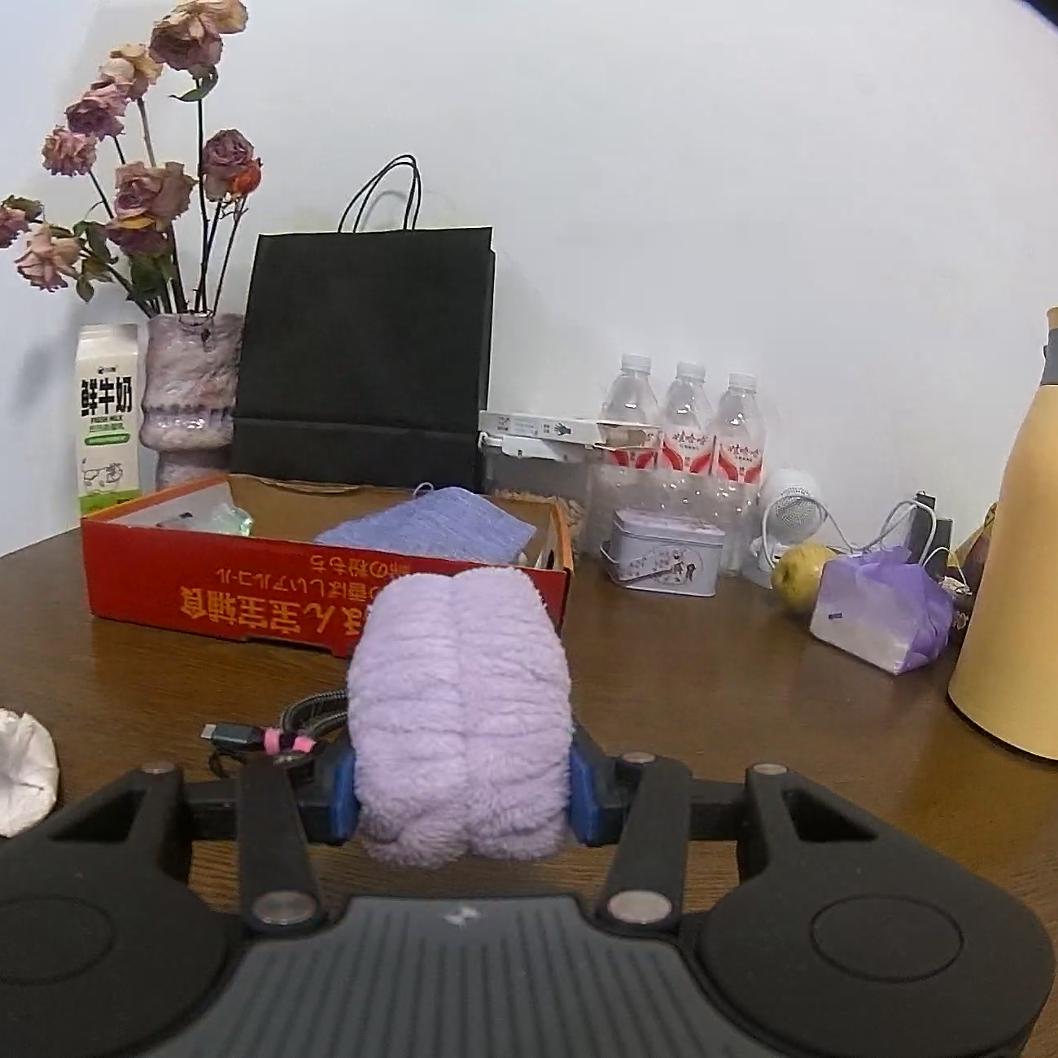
1. In the picture, is moving to the cardboard box near (261, 585) from the centre a move away from or towards the left edge?
towards
2. In a horizontally flipped, selfie-style version of this photo, is the cardboard box near (261, 585) on the right or left?
right
